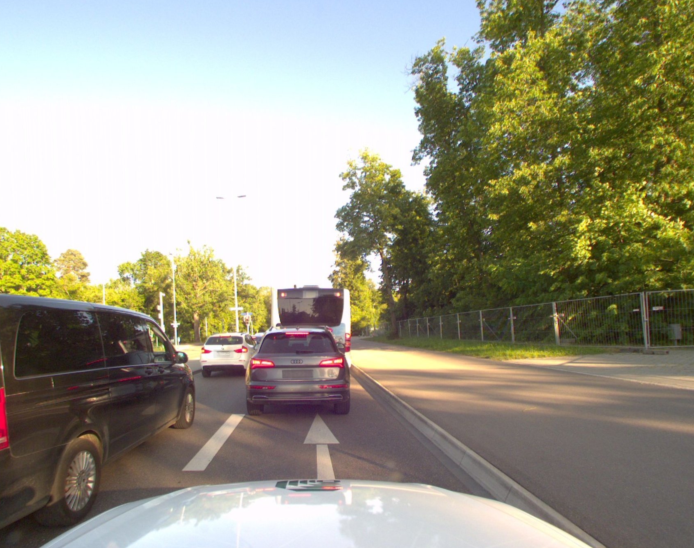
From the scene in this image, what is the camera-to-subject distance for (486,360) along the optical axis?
1456 centimetres

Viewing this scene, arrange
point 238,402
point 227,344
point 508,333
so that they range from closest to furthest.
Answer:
point 238,402
point 227,344
point 508,333

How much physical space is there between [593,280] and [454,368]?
32.3ft

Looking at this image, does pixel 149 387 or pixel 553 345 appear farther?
pixel 553 345

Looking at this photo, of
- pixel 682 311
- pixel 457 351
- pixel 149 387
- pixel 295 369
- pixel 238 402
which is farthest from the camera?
pixel 457 351

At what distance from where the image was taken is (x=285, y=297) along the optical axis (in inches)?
487

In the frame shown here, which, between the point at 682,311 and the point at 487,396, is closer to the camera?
the point at 487,396

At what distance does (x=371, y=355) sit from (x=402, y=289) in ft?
91.4

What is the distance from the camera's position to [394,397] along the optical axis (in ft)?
26.1

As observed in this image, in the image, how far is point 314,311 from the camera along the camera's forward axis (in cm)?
1238

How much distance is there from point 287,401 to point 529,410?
380 cm

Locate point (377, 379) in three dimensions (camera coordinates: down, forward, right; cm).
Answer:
(282, 1061, 79)

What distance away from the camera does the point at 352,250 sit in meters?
39.4

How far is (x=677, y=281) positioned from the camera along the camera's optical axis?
15.5 meters

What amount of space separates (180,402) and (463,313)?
31.1 meters

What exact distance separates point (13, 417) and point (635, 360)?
1438 cm

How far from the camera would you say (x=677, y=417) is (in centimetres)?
548

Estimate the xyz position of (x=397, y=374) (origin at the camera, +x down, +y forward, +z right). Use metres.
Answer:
(2.93, 11.61, 1.44)

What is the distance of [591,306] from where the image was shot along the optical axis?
1782 centimetres

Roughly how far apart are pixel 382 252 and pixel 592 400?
113ft

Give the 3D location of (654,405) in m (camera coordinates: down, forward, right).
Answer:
(1.95, 6.17, 4.49)

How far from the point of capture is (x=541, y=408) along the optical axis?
6.35 meters

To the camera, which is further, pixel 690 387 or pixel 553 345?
pixel 553 345
